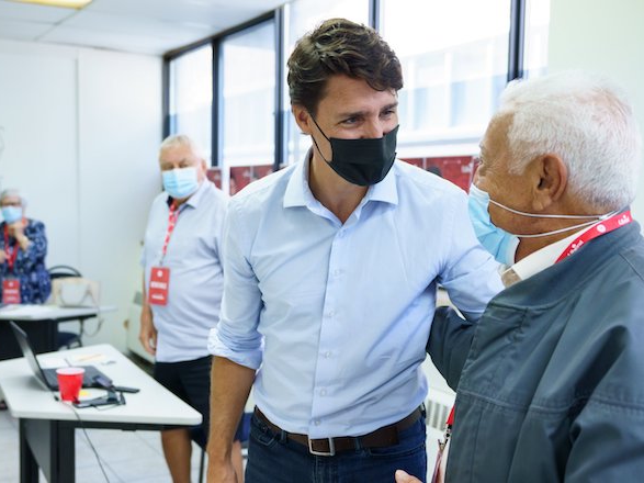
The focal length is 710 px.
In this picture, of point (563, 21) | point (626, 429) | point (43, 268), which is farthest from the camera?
point (43, 268)

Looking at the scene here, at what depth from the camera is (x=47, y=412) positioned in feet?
7.68

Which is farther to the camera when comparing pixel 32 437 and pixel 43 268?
pixel 43 268

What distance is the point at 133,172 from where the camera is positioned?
6.61 m

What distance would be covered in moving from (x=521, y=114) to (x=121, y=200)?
601 centimetres

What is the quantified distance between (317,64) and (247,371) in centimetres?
71

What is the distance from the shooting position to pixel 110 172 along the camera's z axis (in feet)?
21.4

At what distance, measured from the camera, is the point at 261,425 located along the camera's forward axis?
159cm

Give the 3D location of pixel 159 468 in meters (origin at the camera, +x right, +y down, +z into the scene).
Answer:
(-0.91, 1.28, 4.01)

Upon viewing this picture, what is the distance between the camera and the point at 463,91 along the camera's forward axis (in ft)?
11.4

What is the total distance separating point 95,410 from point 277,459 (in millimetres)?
1054

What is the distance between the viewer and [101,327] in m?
6.52

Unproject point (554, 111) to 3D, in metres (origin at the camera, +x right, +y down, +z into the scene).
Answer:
(0.30, -0.17, 0.93)

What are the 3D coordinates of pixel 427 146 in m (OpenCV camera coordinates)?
(0.55, -0.49, 3.69)

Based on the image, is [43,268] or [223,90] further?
[223,90]

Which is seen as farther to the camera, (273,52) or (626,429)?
(273,52)

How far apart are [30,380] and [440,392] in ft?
5.72

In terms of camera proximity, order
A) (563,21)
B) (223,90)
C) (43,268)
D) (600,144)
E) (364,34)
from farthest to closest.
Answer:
1. (223,90)
2. (43,268)
3. (563,21)
4. (364,34)
5. (600,144)

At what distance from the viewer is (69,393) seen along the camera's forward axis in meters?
2.44

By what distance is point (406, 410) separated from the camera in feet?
4.93

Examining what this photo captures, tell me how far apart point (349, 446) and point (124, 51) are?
5705mm

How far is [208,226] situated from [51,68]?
388 cm

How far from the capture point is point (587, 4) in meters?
2.36
